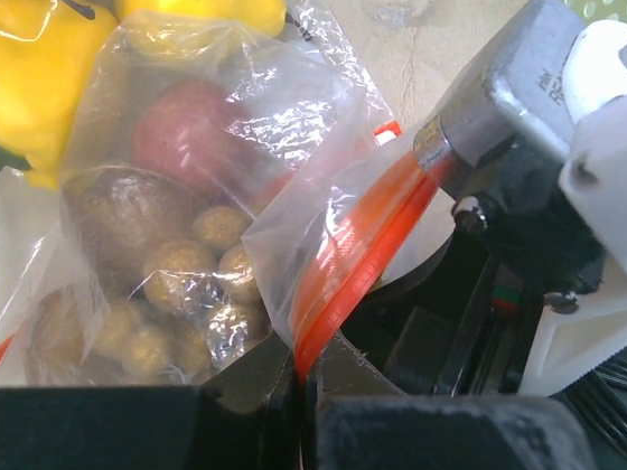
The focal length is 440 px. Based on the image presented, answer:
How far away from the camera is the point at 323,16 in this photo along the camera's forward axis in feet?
0.877

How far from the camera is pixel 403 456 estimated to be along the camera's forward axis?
30mm

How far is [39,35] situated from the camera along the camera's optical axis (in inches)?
7.32

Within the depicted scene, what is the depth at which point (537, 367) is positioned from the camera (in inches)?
3.87

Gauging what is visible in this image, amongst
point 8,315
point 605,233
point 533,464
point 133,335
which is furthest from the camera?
point 8,315

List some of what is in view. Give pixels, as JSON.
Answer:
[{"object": "clear orange-zipped zip-top bag", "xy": [295, 204]}]

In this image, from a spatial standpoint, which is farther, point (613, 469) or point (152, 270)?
point (152, 270)

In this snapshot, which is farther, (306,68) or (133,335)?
(306,68)

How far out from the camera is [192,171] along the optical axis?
206mm

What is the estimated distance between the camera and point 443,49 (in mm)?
278

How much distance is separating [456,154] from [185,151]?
0.160 metres

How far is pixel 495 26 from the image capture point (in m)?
0.283

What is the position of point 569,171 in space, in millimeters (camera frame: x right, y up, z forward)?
(38, 9, 62)

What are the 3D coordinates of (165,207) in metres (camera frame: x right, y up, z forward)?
(-0.066, 0.012, 0.197)

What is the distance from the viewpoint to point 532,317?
10.5 cm

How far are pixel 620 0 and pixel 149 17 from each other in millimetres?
242

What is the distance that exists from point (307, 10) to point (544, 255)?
0.244 m
